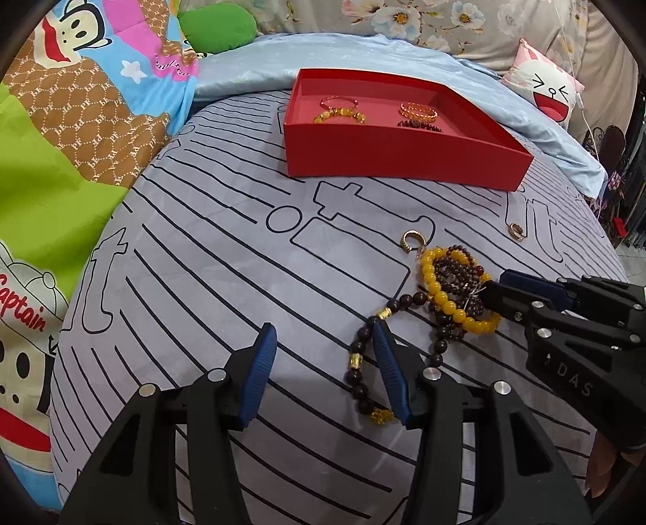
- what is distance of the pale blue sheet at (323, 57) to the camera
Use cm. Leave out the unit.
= 41.7
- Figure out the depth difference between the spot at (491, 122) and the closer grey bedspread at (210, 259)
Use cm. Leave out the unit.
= 6.4
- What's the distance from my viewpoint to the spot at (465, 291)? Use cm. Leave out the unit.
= 12.8
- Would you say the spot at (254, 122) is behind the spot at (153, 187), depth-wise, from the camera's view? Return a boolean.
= true
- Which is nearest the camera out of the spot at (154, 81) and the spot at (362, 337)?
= spot at (362, 337)
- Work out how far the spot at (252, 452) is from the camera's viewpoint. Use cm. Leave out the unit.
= 9.0
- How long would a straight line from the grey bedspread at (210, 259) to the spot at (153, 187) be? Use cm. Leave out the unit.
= 12.4
